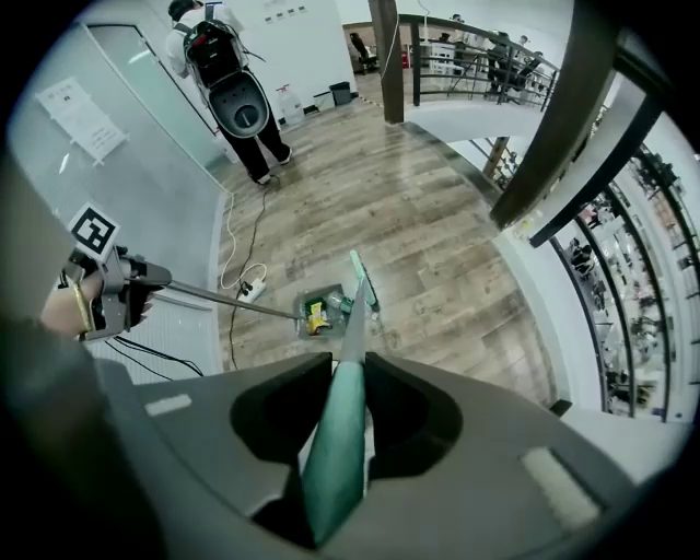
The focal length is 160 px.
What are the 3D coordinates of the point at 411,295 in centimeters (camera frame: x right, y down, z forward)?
(29.5, 10.6, 77.2)

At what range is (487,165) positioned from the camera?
2213 mm

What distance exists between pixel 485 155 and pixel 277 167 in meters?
3.240

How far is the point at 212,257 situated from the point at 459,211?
182.4 centimetres

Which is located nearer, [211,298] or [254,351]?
[211,298]

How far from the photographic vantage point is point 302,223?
1.068 m

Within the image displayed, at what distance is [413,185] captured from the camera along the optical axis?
100.0 centimetres

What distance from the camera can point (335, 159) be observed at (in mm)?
1264

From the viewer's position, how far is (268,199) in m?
1.256

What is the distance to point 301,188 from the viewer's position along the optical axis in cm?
120.7

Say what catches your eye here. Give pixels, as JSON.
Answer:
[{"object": "green broom handle", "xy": [337, 454]}]

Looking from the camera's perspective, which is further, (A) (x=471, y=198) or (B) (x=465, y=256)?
(A) (x=471, y=198)

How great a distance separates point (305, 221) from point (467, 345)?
116.5 centimetres

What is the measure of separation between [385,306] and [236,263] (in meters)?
1.081

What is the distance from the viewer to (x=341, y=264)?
90.5 centimetres

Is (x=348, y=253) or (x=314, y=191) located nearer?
(x=348, y=253)

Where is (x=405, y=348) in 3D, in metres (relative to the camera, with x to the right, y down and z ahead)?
(0.248, 0.338, 0.697)

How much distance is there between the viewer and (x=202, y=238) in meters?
1.076
